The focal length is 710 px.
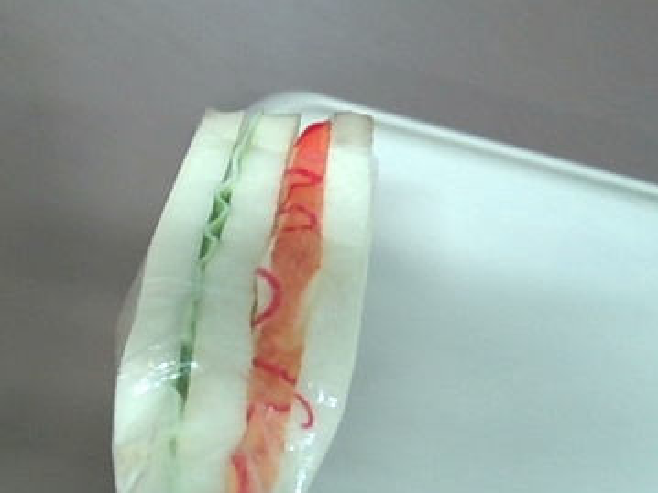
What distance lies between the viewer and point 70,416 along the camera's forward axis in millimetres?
305

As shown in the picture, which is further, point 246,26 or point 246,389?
point 246,26

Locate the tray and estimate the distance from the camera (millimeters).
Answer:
[594, 404], 313 millimeters

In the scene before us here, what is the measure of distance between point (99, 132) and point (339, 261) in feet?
0.531

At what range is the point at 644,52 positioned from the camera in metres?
0.291

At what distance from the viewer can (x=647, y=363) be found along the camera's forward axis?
0.311 m

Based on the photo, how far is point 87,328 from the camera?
299 mm

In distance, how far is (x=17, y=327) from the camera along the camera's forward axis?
11.70 inches

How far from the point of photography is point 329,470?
0.314 m

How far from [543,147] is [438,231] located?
52 millimetres

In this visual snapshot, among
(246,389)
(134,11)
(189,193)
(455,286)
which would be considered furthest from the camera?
(455,286)

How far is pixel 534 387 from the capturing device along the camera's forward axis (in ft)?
1.019

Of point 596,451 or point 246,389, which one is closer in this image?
point 246,389

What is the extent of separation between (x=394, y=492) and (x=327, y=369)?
192 mm

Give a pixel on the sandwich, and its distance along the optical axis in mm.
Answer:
(255,349), 146 mm

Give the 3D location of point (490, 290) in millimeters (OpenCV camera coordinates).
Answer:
(67, 19, 303)

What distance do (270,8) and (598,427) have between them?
224 millimetres

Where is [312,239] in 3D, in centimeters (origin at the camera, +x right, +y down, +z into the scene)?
(-0.4, -0.2, 16.8)

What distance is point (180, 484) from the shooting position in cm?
12.7
